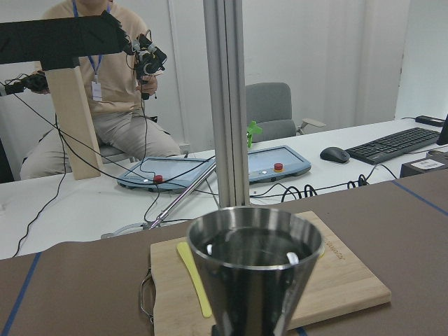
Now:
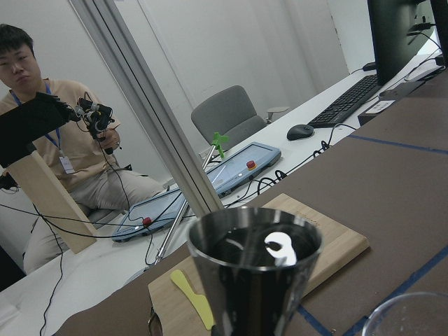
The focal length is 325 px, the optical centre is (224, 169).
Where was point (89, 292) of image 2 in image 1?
[79, 223]
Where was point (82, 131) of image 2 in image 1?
[128, 66]
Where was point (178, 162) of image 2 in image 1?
[226, 139]
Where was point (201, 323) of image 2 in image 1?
[198, 306]
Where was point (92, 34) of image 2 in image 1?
out of view
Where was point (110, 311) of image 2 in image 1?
[103, 253]
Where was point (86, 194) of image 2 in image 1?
[105, 126]
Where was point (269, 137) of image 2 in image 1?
[301, 147]
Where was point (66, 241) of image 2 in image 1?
[71, 163]
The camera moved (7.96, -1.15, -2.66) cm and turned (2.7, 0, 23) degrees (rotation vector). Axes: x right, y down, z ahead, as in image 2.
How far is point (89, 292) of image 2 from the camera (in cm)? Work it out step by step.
Same point in image 1: (79, 223)
Lens distortion: small
Corrected for the turn = (79, 223) rotated by (-2.7, 0, -23) degrees = (113, 292)
Parallax in x = 113 - 89 = 24 px
Pixels from centre = 113 - 224 = -111 px
Depth = (focal length * move right - pixels from centre * move ahead) / parallax = (325 * 7.96 - (-111) * (-2.66)) / 24 = (2587 - 295.26) / 24 = 2291.74 / 24 = 95.5 cm
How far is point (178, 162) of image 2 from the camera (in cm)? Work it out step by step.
Same point in image 1: (226, 139)
Lens distortion: small
Corrected for the turn = (226, 139) rotated by (-2.7, 0, -23) degrees = (217, 156)
Parallax in x = 217 - 178 = 39 px
Pixels from centre = 217 - 224 = -7 px
Depth = (focal length * move right - pixels from centre * move ahead) / parallax = (325 * 7.96 - (-7) * (-2.66)) / 39 = (2587 - 18.62) / 39 = 2568.38 / 39 = 65.9 cm
